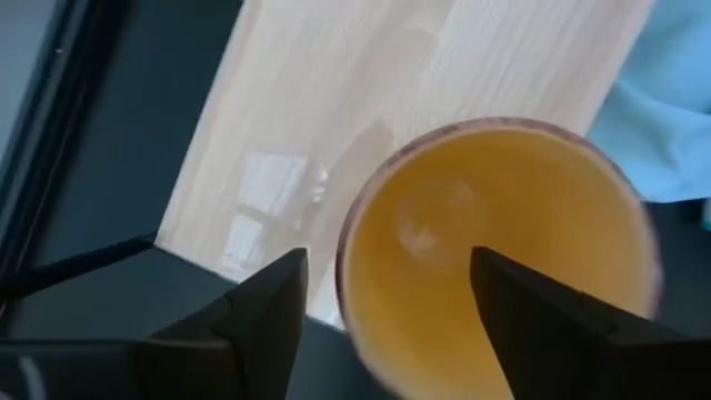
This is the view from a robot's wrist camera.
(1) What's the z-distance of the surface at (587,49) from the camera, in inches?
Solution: 7.3 inches, roughly.
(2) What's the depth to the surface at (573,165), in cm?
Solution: About 10.0 centimetres from the camera.
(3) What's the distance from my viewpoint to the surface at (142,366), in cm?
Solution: 3.7 centimetres or so.
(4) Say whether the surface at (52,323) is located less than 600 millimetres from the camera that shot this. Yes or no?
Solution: Yes
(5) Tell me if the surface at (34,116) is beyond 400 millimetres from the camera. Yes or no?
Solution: No
